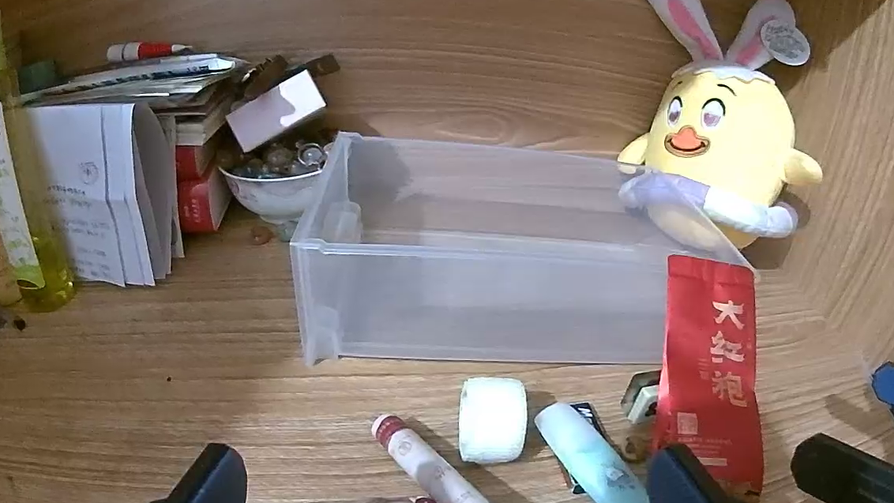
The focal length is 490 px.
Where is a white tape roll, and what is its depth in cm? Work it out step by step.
Pixel: (489, 429)
Opposite edges: (493, 377), (493, 463)
Size in the image = 463 - 377 = 86 px
Actual size ≈ 3.8 cm
Depth = focal length * actual size / size in the image = 490 * 3.8 / 86 = 21.7 cm
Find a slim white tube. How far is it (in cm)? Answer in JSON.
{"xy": [423, 464], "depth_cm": 19.3}
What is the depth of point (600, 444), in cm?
20.8
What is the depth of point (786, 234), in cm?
32.9
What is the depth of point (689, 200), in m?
0.33
